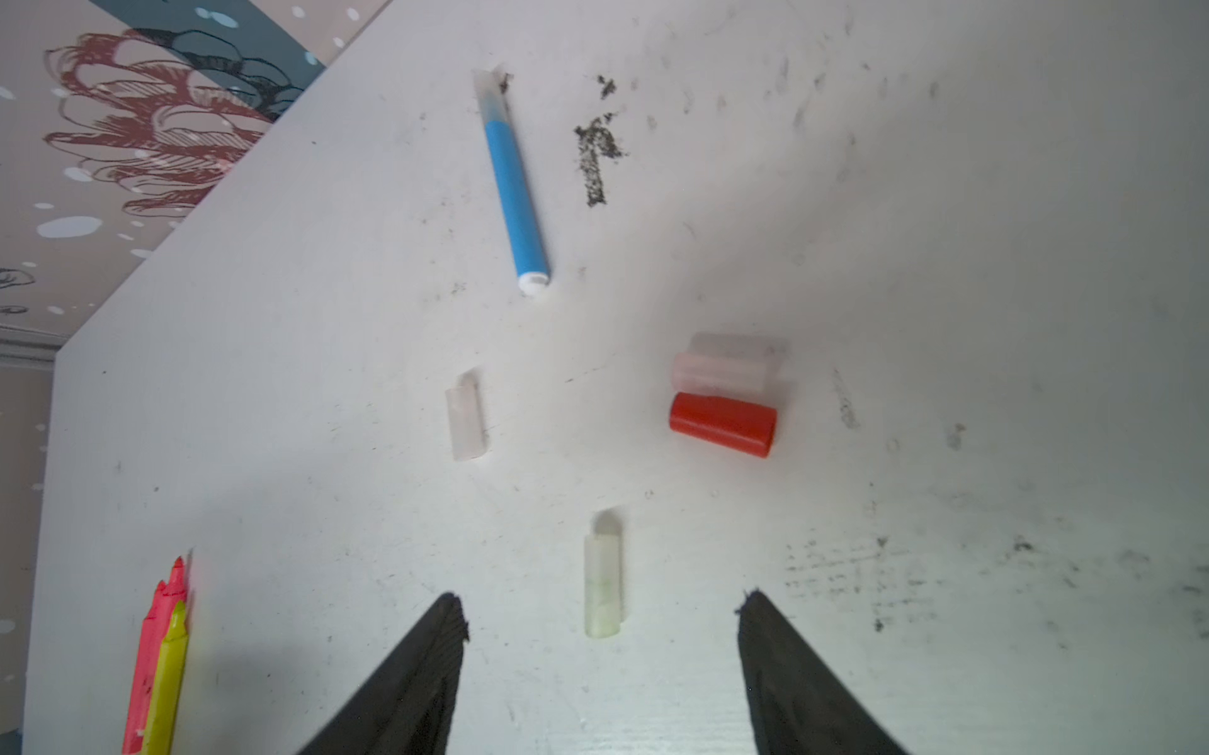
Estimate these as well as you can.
[request] In a camera frame with z pointing forward, is the z-offset from the blue pen at (501, 143) to the red cap at (732, 423) negative or positive?
[reply] negative
[request] Which thirds line would the yellow pen at (170, 669) have to cross the centre of the frame to reach: left or right?
[reply] right
[request] Stitching this image onto the right end of a panorama, would the yellow pen at (170, 669) sit nearer the stitch line than the far edge?
[reply] yes
[request] Listing them right to left as the camera sees them, which should I name first, the red cap at (732, 423) or the blue pen at (501, 143)?
[reply] the red cap
[request] If I'm facing the camera, should I look to my left or right of the red cap at (732, 423) to find the blue pen at (501, 143)?
[reply] right
[request] Treating the image as a 2D array with row 0 at the bottom, is the red cap at (732, 423) in a higher-numbered row than the yellow pen at (170, 669)?
[reply] yes
